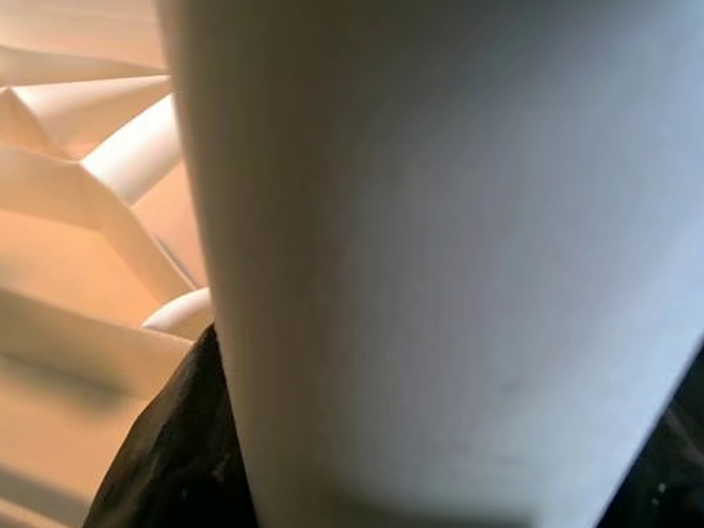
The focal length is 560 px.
depth check: the surface at column 33, row 417 vs the surface at column 295, row 90, which is farther
A. the surface at column 295, row 90
B. the surface at column 33, row 417
B.
distance from camera to the surface at column 159, row 412?
A. 6.5 centimetres
B. 0.9 centimetres
C. 1.8 centimetres
D. 3.4 centimetres
A.
How far back from the lens is the surface at column 440, row 133?
A. 4.4 centimetres
B. 9.3 centimetres
C. 2.1 centimetres
A.
From the camera, how far is the surface at column 280, row 200?
A. 4.8 centimetres
B. 9.9 centimetres
C. 2.3 centimetres
A.
Does the surface at column 588, row 194 fall at a range of less than 3 centimetres from the camera?
A. No
B. Yes
A.
Checking: how far is the surface at column 551, row 17 from my camera right now?
A. 2.0 centimetres
B. 4.1 centimetres
C. 1.0 centimetres
B.
